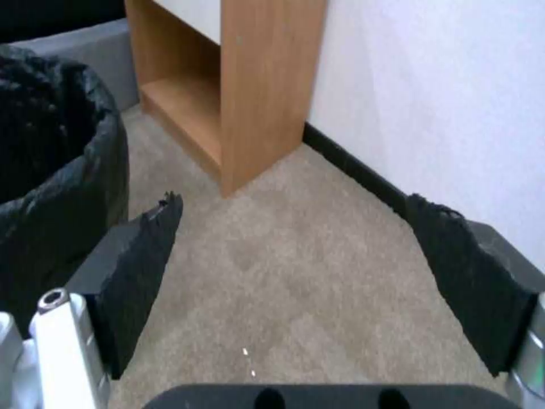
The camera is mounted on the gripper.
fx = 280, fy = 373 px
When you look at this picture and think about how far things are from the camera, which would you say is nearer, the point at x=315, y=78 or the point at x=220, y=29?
The point at x=220, y=29
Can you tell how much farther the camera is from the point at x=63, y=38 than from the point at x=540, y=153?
16.4 centimeters
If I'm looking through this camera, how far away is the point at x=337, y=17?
67.0 centimeters
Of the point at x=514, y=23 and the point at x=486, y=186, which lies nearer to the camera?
The point at x=514, y=23
